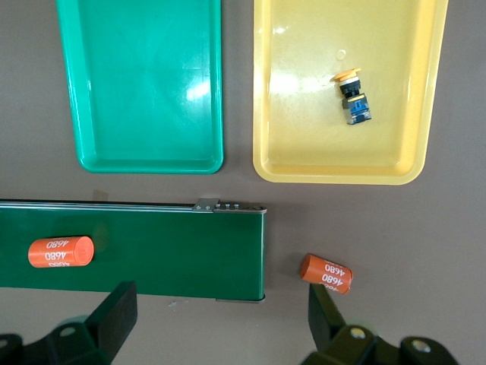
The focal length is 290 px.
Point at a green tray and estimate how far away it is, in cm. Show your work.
Pixel: (142, 60)
Edge pixels: (68, 87), (221, 87)
Apparent size = 221 - 68 = 153 px
Actual size ≈ 25.0 cm
Distance = focal length * actual size / apparent size = 290 * 25.0 / 153 = 47.4 cm
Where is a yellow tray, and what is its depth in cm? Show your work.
Pixel: (309, 41)
Edge pixels: (253, 90), (433, 92)
Apparent size = sqrt((433 - 253)^2 + (92 - 90)^2) = 180 px
Actual size ≈ 26.3 cm
Distance = focal length * actual size / apparent size = 290 * 26.3 / 180 = 42.4 cm
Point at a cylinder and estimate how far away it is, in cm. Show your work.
Pixel: (63, 251)
Edge pixels: (28, 254), (94, 250)
Apparent size = sqrt((94 - 28)^2 + (254 - 250)^2) = 66 px
Actual size ≈ 10.1 cm
Distance = focal length * actual size / apparent size = 290 * 10.1 / 66 = 44.4 cm
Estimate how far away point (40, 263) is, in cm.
46.9
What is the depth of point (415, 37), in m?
0.430
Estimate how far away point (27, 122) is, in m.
0.518
